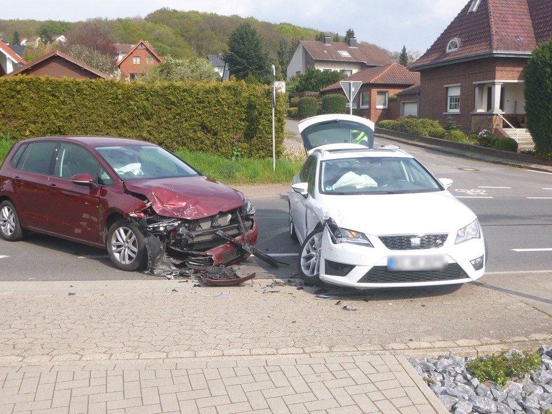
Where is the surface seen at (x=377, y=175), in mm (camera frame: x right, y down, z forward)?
(1325, -412, 7809)

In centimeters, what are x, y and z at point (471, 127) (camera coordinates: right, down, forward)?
(1055, -431, 3226)

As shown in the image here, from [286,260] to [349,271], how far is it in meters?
2.32

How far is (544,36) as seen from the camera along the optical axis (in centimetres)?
3134

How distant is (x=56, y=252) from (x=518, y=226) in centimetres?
825

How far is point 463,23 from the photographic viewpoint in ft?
114

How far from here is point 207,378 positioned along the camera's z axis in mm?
4314

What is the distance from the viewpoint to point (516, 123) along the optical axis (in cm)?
3257

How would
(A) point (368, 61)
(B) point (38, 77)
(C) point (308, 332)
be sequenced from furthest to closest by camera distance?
(A) point (368, 61) → (B) point (38, 77) → (C) point (308, 332)

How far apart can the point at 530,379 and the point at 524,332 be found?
101 cm

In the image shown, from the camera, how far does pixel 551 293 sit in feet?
22.0

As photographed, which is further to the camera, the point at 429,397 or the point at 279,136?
the point at 279,136

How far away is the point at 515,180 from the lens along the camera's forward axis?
1998 cm

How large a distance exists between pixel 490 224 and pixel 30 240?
27.2 feet

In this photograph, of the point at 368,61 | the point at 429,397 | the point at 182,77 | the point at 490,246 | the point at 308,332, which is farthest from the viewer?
the point at 368,61

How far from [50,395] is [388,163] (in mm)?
5370

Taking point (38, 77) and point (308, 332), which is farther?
point (38, 77)

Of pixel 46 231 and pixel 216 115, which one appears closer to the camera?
pixel 46 231

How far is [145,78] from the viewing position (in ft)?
123

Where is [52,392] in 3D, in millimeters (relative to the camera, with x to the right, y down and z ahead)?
(-1510, 1254, 4051)

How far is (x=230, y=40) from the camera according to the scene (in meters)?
63.4

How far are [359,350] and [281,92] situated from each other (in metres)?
14.6

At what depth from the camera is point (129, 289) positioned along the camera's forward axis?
21.8ft
